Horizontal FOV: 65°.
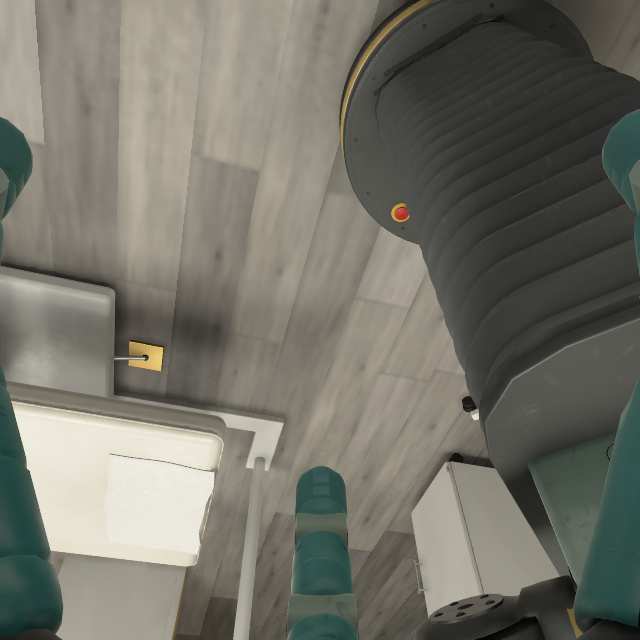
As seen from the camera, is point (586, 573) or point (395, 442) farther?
point (395, 442)

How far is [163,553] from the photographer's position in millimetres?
1498

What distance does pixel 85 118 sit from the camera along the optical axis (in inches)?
50.79

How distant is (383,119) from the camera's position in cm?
94.1

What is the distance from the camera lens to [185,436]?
1.181 m

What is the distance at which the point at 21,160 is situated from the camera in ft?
0.343

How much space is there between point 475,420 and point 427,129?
5.027 ft

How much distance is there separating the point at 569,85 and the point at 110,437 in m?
1.126

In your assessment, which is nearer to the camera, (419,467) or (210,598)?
(419,467)

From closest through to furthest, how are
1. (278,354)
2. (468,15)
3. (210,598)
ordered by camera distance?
(468,15), (278,354), (210,598)

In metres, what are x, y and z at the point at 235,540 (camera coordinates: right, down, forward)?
(-0.434, 1.133, 2.558)

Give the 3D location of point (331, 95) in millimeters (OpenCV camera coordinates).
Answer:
(29, -569, 1260)

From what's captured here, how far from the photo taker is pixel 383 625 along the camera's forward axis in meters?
3.201

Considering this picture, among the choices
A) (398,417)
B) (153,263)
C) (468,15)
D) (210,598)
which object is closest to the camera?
(468,15)

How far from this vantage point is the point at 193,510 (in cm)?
135.5

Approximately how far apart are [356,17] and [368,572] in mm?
2664

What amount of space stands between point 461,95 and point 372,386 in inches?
50.78

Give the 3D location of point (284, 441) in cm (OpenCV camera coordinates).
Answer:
(-14.9, 50.8, 208.2)

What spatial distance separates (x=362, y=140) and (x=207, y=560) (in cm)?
242.4

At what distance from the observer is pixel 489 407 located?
35.7cm

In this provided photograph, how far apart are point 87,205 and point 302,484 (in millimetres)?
1476

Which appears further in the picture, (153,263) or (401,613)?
(401,613)

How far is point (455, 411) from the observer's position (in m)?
1.978
